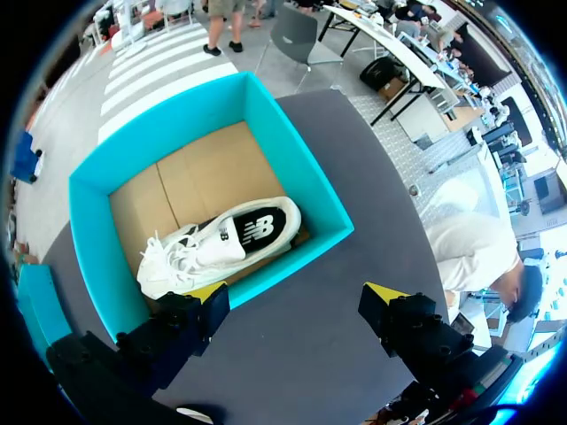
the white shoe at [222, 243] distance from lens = 21.3 centimetres.
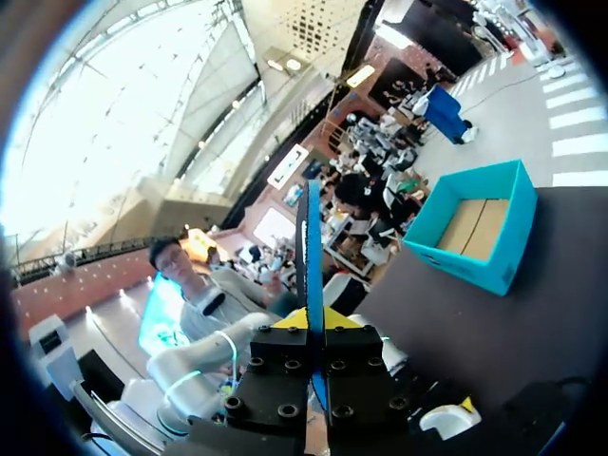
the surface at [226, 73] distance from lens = 346.6 centimetres.
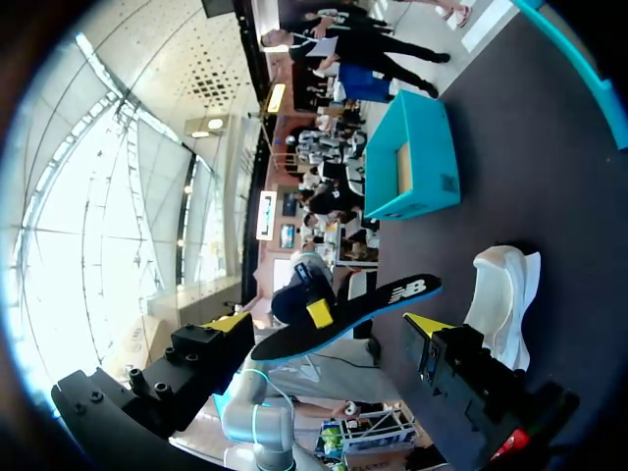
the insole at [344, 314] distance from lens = 24.8 centimetres.
